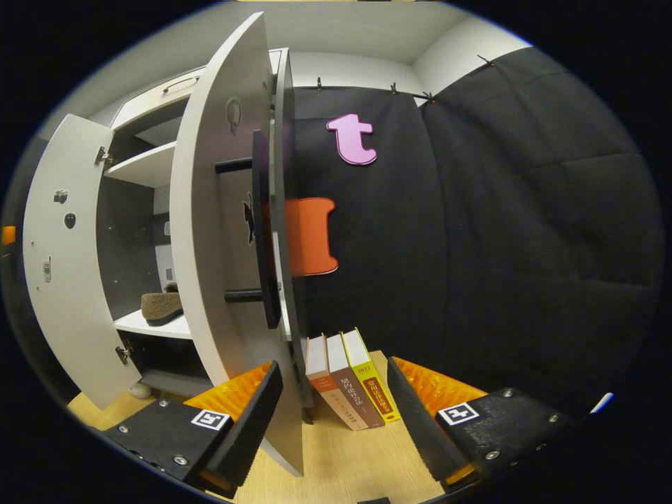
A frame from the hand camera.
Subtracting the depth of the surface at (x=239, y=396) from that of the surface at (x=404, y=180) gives 73.8 cm.
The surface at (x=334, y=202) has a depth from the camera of 78.3 cm.
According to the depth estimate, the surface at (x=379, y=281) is 80.9 cm from the camera.
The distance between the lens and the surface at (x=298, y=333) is 35.2 cm.
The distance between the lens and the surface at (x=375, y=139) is 82.3 cm.
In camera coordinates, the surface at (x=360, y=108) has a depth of 82.4 cm.
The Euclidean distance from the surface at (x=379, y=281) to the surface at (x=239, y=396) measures 75.2 cm.
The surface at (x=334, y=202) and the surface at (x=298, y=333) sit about 56.3 cm from each other.
